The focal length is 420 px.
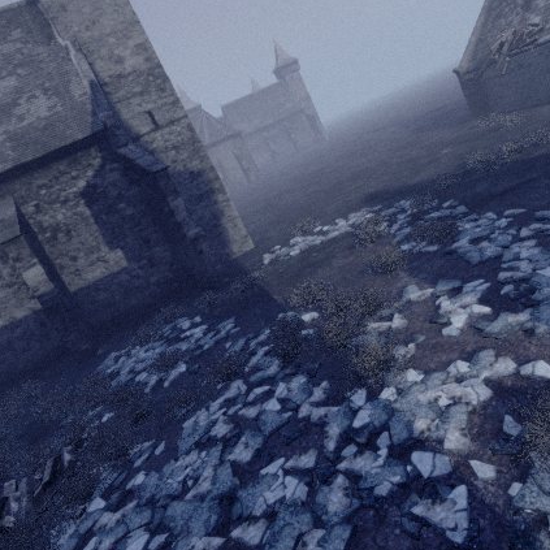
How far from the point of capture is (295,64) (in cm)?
7176

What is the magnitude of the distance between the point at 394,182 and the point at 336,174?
1096 centimetres

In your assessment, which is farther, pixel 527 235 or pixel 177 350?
pixel 177 350

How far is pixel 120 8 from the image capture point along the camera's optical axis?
16191 millimetres

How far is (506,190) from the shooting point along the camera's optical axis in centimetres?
1116

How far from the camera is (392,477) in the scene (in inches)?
195

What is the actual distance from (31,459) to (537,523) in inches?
397

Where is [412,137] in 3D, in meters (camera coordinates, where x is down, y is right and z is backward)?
(-10.15, 10.13, -28.71)

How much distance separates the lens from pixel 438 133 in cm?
2512

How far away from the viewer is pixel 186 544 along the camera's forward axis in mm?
5703

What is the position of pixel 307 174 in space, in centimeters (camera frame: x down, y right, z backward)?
(-922, 302, -3680)

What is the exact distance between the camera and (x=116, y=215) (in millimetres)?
15745

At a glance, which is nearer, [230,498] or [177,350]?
[230,498]

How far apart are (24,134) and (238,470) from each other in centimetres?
1402

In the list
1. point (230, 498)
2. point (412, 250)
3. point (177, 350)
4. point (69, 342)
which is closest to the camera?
point (230, 498)

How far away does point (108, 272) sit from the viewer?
1615cm

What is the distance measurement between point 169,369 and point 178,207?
6332mm

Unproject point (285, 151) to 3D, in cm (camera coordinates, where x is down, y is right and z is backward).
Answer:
(-2252, 201, -7294)

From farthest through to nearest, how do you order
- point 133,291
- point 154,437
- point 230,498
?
1. point 133,291
2. point 154,437
3. point 230,498

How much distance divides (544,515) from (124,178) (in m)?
15.2

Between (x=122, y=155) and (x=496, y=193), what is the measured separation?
40.8ft

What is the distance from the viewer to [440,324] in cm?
717

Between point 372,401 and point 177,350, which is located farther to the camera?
point 177,350
